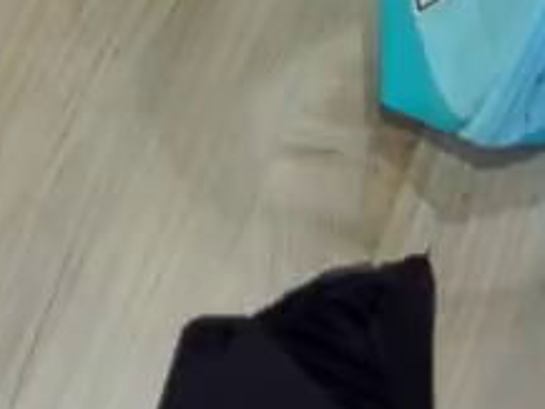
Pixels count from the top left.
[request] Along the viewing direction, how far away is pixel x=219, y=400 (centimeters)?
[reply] Close to 14.3 centimeters.
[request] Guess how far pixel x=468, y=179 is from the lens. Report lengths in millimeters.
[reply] Approximately 320 millimeters.
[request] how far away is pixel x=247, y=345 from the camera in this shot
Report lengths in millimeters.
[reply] Somewhere near 154 millimeters.
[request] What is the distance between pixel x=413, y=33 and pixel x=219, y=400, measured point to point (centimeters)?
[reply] Somewhere around 19.0 centimeters.
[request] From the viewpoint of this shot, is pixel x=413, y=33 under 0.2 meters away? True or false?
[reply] False.
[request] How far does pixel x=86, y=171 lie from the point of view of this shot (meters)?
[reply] I'd estimate 0.340 meters.
